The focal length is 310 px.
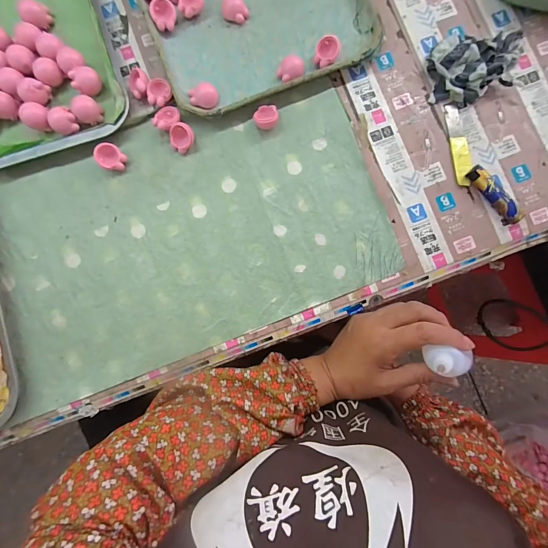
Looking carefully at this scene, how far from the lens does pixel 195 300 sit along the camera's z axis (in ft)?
1.190

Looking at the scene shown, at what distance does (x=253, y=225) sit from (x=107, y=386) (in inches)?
9.97

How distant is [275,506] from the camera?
0.224m

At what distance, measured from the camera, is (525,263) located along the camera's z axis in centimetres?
61.7

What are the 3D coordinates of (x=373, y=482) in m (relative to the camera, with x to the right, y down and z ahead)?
(0.072, 0.152, 0.225)

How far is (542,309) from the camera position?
23.48 inches

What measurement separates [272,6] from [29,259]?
428 millimetres

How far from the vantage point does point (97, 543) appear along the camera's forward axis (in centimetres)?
20.6

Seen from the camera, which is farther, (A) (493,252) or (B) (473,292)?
(B) (473,292)

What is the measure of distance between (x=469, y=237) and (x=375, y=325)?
164 mm

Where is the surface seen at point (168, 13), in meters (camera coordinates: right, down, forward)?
(-0.125, -0.311, 0.368)

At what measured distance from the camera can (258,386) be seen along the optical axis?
31.2cm

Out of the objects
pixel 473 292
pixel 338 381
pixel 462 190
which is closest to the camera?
pixel 338 381

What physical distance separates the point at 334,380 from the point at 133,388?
0.759 feet

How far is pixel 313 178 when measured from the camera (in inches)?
14.71

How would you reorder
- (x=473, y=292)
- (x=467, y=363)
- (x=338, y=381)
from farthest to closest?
(x=473, y=292), (x=338, y=381), (x=467, y=363)

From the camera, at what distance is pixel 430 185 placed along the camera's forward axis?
14.59 inches

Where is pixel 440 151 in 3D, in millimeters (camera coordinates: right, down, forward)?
(200, -147, 370)

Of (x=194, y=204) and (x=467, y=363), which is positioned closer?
(x=467, y=363)

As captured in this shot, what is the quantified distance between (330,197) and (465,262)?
17.9 centimetres

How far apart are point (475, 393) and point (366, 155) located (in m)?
1.059

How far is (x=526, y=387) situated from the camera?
1.033 meters

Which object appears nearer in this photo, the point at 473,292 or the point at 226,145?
the point at 226,145
